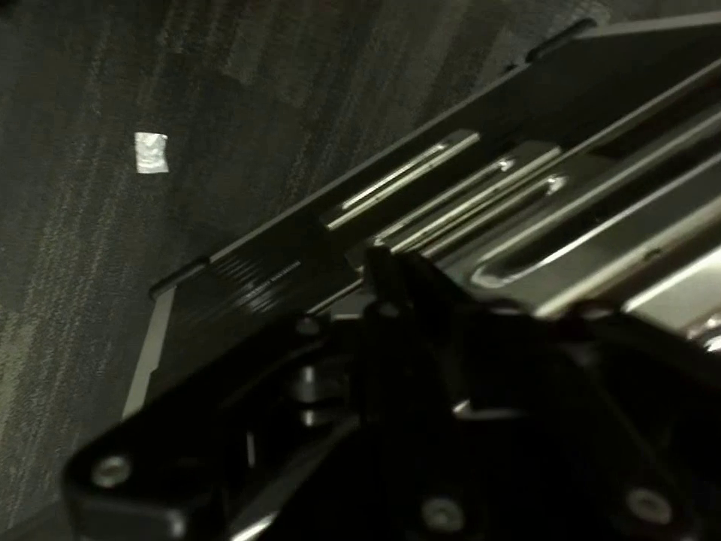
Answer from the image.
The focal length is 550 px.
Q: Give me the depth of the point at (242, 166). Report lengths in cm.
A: 88.3 cm.
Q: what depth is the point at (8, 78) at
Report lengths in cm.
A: 77.4 cm.
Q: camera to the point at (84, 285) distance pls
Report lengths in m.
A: 0.892 m.
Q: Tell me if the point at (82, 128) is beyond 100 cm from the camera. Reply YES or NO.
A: NO.
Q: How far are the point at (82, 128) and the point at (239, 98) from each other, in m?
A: 0.245 m.
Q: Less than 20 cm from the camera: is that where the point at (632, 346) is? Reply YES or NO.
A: YES.
